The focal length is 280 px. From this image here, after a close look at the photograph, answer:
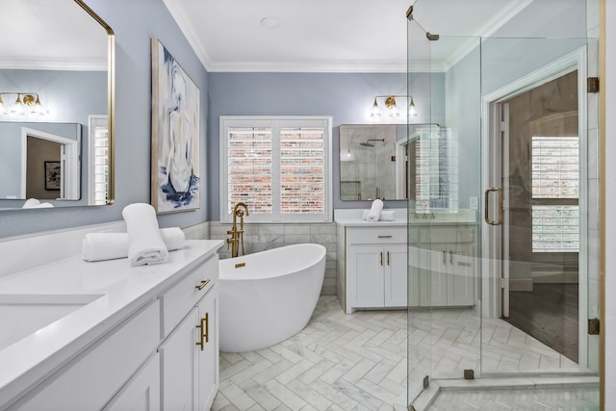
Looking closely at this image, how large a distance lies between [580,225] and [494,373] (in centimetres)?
86

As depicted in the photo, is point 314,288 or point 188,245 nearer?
point 188,245

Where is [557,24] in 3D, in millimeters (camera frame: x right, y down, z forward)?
(1100, -797, 1245)

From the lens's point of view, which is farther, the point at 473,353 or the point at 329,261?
the point at 329,261

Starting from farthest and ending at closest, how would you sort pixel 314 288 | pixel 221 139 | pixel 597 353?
pixel 221 139 > pixel 314 288 > pixel 597 353

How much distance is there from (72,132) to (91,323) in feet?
3.15

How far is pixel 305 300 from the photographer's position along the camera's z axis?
229cm

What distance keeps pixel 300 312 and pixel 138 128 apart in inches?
67.7

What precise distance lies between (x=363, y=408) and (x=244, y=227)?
2.03m

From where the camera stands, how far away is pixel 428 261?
155 cm

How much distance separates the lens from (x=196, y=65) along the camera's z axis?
2.70 m

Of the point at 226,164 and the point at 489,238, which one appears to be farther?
the point at 226,164

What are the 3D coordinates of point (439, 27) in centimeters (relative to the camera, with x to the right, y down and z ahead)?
(70, -95, 151)

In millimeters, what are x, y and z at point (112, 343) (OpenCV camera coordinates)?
(-426, 299, 614)

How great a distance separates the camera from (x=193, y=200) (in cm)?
248

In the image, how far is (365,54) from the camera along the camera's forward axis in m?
2.91

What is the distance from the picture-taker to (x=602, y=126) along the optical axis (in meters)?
1.04

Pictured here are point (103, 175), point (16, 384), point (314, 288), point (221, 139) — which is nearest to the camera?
point (16, 384)

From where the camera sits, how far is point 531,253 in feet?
4.46

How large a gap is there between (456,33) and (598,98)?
2.53ft

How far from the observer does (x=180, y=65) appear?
7.12 ft

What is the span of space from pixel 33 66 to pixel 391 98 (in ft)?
9.52

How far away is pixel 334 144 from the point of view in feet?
10.3
